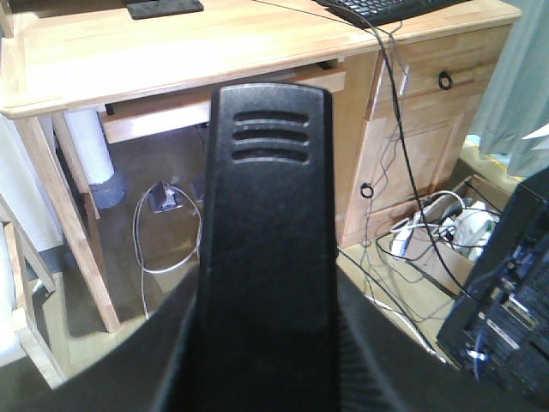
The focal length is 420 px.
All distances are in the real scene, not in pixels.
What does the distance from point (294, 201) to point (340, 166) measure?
1202 mm

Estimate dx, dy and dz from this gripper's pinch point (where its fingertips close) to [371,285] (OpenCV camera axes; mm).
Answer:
(339, 274, 1190)

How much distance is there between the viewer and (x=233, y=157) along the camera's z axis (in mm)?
103

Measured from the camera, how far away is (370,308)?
95mm

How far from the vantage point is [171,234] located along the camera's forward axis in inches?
57.25

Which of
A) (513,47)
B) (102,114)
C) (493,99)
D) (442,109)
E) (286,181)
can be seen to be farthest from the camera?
(493,99)

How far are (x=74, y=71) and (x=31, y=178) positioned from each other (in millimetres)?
442

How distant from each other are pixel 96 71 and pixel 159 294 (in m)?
0.73

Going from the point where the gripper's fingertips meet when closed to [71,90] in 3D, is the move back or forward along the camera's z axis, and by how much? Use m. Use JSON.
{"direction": "forward", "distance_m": 0.603}

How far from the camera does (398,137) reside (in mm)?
1177

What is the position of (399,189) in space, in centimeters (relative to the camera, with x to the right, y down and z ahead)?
(43.6, 0.5, 134.3)

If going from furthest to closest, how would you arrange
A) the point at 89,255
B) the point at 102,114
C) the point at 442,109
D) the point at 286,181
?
the point at 442,109 → the point at 89,255 → the point at 102,114 → the point at 286,181

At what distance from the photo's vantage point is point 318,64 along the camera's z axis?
925 millimetres

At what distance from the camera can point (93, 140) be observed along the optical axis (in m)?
1.40

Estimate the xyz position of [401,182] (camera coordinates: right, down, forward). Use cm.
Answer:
(43.8, -1.7, 132.5)

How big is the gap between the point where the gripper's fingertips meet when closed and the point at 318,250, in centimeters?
3.2

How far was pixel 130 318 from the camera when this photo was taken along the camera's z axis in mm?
1213

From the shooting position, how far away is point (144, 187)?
5.377 ft

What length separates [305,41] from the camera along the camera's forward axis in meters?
0.89

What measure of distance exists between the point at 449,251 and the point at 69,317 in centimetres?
111.1

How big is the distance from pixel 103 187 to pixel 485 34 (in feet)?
4.17

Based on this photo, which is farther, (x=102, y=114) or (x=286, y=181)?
(x=102, y=114)

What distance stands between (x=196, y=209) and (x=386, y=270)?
695 mm

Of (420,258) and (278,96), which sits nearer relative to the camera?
(278,96)

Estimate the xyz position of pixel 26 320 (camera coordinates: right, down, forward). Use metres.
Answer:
(-0.421, 0.237, 0.755)

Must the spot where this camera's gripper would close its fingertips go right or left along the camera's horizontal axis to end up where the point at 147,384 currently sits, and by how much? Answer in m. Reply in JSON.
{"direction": "left", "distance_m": 0.018}

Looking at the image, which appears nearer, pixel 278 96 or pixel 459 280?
pixel 278 96
